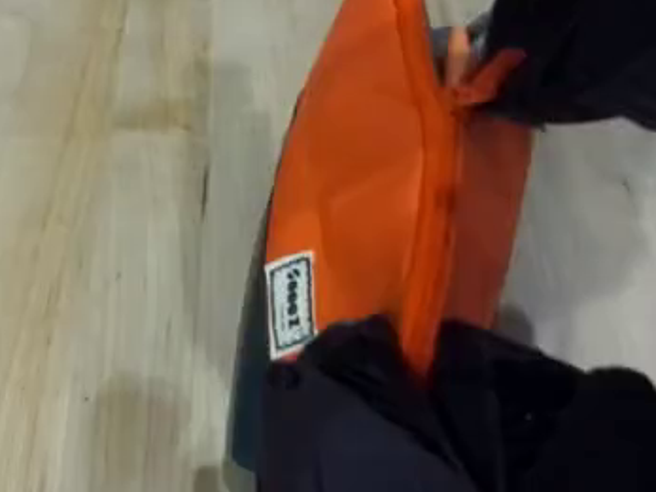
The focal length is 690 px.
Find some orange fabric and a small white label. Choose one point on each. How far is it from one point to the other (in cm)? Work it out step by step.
Orange fabric: pixel (371, 210), depth ≈ 21.3 cm
Small white label: pixel (292, 273), depth ≈ 22.5 cm
Offset in the image plane ≈ 3.0 cm
Depth offset = 22.5 − 21.3 = 1.2 cm
Total distance = √(offset in the image plane² + depth offset²) = √(3.0² + 1.2²) = 3.2 cm
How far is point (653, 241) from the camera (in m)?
0.328
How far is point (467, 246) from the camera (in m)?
0.214
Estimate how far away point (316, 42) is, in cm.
37.2
